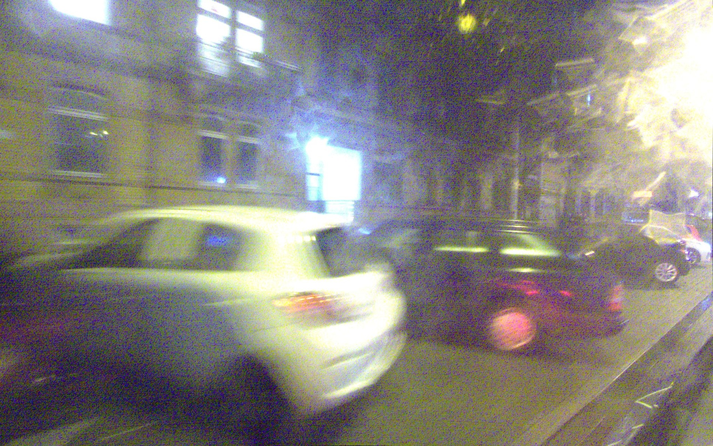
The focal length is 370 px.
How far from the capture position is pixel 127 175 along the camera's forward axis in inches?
385

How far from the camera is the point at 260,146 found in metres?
12.2

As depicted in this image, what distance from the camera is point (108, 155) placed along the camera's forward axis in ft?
31.4

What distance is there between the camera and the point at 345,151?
16328 millimetres

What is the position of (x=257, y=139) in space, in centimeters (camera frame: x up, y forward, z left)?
(252, 1220, 312)

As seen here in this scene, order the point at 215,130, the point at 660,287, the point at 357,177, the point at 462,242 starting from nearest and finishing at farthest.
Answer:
the point at 462,242 → the point at 660,287 → the point at 215,130 → the point at 357,177

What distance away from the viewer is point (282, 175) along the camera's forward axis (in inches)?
495

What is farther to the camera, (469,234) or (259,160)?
(259,160)

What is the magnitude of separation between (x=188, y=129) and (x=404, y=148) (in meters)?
9.22

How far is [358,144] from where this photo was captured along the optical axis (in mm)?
14945

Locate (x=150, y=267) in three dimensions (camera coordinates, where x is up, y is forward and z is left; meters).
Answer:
(-0.35, 2.80, 1.53)

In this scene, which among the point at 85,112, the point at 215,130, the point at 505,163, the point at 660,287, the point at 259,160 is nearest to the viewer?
the point at 660,287

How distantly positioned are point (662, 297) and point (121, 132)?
12.9m

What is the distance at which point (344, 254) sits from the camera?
3.38m

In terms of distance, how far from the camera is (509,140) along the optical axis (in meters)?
22.9

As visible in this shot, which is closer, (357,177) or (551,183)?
(357,177)

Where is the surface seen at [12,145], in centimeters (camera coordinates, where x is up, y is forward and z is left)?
(159, 831, 765)

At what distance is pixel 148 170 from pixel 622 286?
12.0 m

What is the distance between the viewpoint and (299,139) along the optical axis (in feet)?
43.1

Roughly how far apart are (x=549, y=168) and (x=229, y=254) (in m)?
28.3

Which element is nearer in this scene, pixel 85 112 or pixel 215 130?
pixel 85 112

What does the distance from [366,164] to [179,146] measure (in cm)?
732

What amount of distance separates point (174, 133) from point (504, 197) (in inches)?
780
